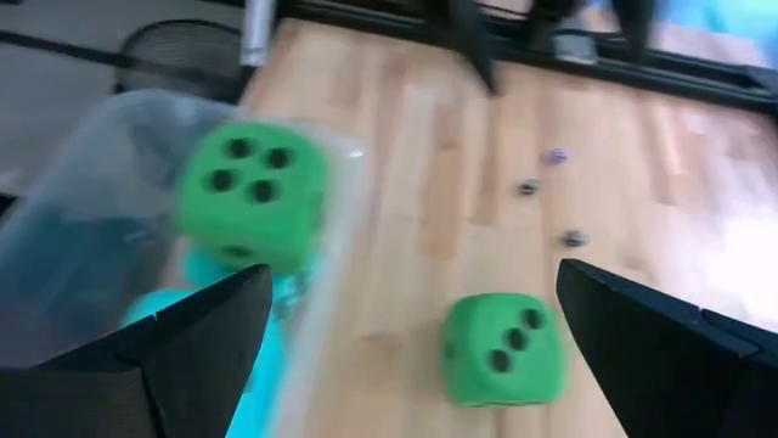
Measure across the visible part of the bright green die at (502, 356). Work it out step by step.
Physical size ≈ 7.9 cm
Opposite edges: (499, 293), (505, 405)
Size in the image = √((505 − 499)² + (405 − 293)²) = 112 px
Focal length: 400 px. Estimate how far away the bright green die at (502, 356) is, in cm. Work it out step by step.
Distance = focal length × physical size / size in the image = 400 × 7.9 / 112 = 28.2 cm
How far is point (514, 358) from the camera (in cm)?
28.5
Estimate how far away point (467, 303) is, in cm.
31.1
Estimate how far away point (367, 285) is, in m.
0.383
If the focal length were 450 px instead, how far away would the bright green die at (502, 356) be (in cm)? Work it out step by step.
Distance = focal length × physical size / size in the image = 450 × 7.9 / 112 = 31.7 cm
